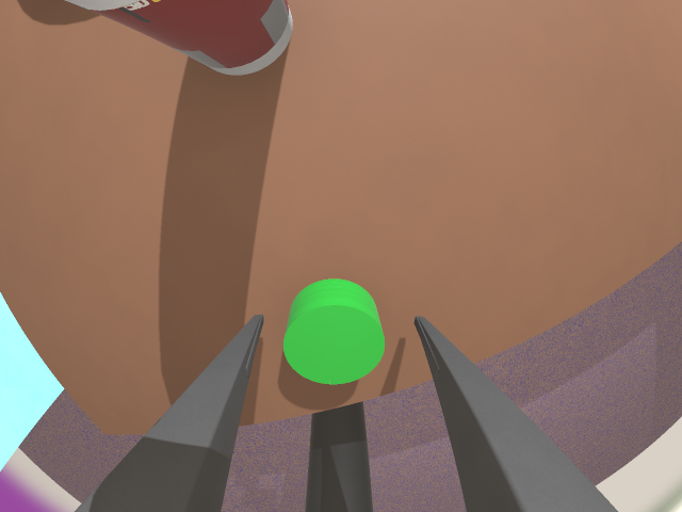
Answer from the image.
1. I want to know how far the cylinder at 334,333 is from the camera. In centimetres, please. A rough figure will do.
13 cm.
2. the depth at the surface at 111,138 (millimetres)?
112 mm.
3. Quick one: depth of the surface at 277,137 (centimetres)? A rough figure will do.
12 cm.
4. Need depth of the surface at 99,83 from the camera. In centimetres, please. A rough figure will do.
10 cm.
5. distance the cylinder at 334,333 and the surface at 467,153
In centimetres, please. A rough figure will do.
10 cm.
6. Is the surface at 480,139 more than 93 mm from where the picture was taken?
Yes.
